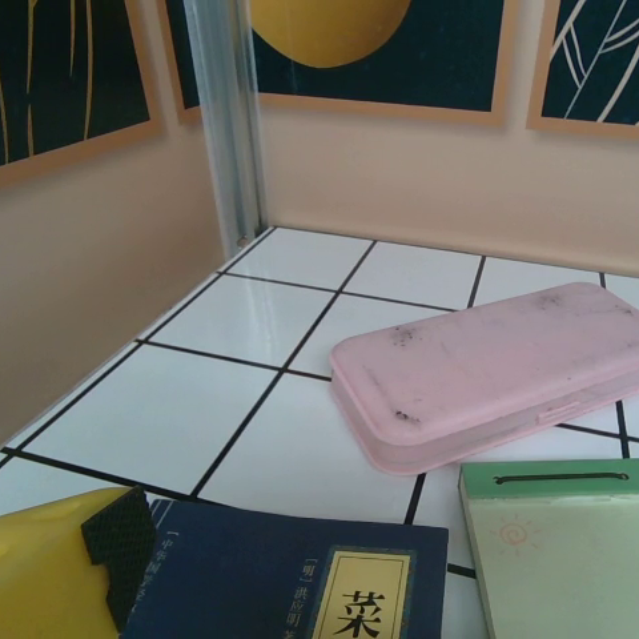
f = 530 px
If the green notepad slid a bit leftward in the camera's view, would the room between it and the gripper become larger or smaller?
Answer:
Smaller.
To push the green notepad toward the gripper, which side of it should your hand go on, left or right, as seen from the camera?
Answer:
Right.
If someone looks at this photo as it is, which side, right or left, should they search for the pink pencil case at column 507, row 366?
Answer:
Right.
